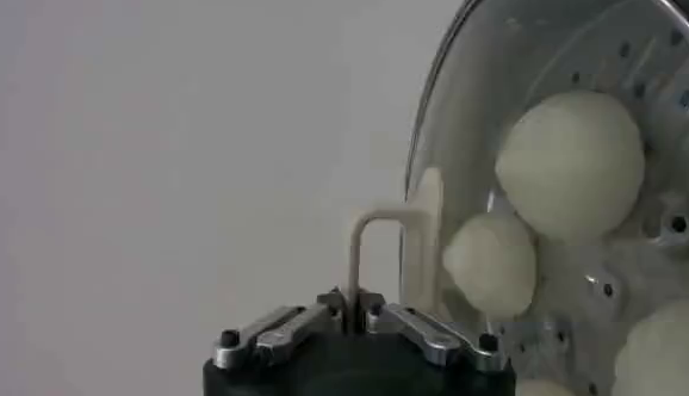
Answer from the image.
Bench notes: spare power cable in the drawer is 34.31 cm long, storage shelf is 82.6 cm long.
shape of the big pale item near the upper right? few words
Round with a slight point
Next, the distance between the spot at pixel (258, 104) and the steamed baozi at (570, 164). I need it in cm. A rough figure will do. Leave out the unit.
42
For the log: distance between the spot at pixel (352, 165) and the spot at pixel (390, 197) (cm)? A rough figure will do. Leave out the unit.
7
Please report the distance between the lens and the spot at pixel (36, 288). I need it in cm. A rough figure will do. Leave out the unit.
54
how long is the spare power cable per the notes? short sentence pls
The spare power cable is 34.31 cm long.
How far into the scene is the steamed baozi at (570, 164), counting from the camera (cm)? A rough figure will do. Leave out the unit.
19
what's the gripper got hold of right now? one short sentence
It's holding a thin off-white piece with a bent, hook-like end.
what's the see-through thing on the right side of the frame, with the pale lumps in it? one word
Container
